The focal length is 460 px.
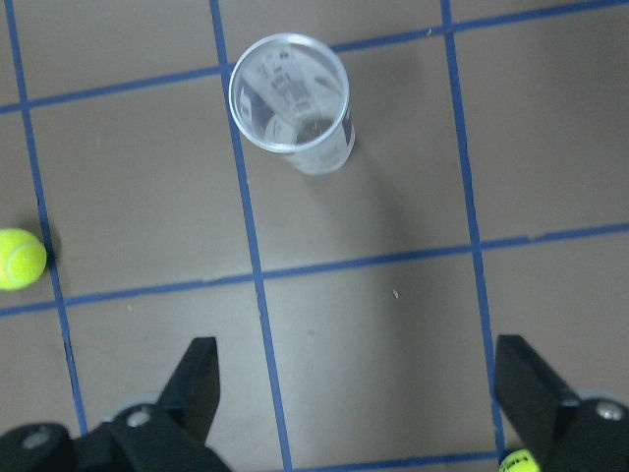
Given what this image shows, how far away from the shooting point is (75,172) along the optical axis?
53.4 centimetres

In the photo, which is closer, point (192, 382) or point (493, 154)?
point (192, 382)

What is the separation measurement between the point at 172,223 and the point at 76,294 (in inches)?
5.73

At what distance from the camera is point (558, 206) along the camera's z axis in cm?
49.4

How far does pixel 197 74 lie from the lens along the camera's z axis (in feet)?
1.69

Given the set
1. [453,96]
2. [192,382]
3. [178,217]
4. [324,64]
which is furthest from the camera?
[178,217]

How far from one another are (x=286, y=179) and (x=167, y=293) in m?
0.19

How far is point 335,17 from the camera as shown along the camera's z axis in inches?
19.68

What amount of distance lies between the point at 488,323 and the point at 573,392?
0.42 metres

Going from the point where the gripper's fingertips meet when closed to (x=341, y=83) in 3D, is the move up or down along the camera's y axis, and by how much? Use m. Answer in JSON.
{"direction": "up", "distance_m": 0.157}

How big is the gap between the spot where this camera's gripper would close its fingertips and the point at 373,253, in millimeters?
357

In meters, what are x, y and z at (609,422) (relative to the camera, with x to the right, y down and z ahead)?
(0.059, 0.039, 0.094)

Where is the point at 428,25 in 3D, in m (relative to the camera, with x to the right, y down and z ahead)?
(0.114, -0.224, 0.493)

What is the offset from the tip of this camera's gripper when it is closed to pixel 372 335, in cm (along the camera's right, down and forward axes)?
(4.5, 7.6, 35.9)

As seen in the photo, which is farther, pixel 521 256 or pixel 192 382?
pixel 521 256

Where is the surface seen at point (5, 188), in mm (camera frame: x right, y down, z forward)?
(-374, -54, 541)

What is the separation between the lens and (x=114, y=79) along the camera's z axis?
52.3 centimetres

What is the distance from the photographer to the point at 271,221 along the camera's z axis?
51.9 cm

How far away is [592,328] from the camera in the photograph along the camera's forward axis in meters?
0.50

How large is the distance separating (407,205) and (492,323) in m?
0.16

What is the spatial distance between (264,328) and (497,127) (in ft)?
1.12

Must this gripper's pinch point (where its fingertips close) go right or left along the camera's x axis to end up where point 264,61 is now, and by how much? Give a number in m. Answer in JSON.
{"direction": "left", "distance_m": 0.057}

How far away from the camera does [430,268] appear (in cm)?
50.9

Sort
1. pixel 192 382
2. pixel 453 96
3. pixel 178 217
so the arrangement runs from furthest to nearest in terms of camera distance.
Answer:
1. pixel 178 217
2. pixel 453 96
3. pixel 192 382

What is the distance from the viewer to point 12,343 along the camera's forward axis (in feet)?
1.81

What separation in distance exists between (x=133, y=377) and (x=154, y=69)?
358 mm
